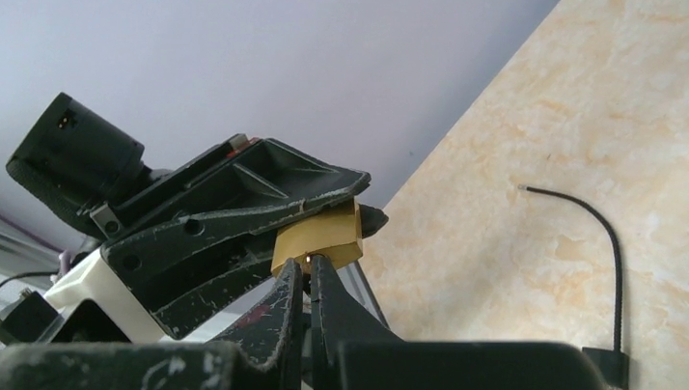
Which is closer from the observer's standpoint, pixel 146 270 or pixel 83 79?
pixel 146 270

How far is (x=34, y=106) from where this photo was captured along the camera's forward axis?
0.598 metres

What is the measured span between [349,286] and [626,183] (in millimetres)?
436

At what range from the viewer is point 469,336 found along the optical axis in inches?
19.58

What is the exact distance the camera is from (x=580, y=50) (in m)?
0.592

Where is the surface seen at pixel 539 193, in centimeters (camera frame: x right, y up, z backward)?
(23.9, 0.1, -52.3)

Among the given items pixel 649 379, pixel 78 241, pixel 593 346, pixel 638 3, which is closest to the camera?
pixel 649 379

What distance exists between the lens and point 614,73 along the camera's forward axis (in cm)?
52.9

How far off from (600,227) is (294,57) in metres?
0.480

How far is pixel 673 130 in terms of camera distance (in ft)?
1.438

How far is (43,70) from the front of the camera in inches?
22.89

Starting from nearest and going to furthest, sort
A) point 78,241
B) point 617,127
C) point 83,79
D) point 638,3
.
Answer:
point 617,127, point 638,3, point 83,79, point 78,241

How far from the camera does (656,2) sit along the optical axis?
0.534 meters

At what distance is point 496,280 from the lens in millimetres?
508

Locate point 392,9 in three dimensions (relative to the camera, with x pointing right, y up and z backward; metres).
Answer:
(0.074, 0.293, -0.668)

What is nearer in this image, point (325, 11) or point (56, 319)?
point (56, 319)

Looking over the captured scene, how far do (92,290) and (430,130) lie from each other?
0.667m

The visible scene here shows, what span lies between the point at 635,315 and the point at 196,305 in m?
0.382

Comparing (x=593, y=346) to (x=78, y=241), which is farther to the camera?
(x=78, y=241)

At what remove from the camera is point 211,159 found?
0.224 m

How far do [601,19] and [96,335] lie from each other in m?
0.688

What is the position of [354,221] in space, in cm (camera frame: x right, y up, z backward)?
(0.4, -1.1, -16.6)

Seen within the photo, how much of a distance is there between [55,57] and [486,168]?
64.1 cm
